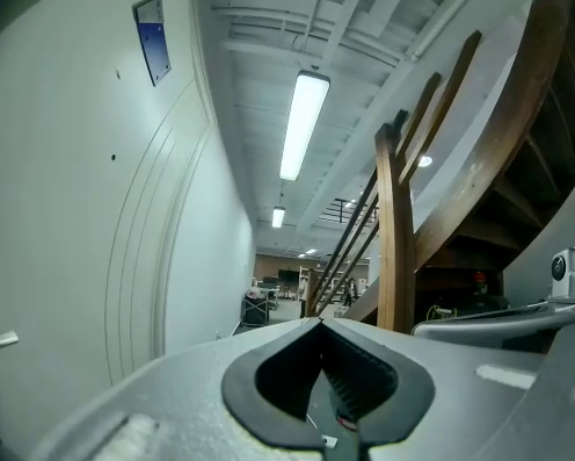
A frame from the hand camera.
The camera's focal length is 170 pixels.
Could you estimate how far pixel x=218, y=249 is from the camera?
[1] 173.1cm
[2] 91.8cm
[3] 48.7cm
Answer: [1] 173.1cm
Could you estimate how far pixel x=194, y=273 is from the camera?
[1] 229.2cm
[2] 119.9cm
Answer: [2] 119.9cm
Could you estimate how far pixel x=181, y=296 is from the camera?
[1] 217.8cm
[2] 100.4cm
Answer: [2] 100.4cm
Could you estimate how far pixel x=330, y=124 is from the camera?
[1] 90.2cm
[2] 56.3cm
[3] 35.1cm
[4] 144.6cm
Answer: [4] 144.6cm
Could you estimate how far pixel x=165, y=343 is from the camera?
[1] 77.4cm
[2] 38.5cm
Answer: [1] 77.4cm
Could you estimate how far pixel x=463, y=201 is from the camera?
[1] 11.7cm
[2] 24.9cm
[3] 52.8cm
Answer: [3] 52.8cm
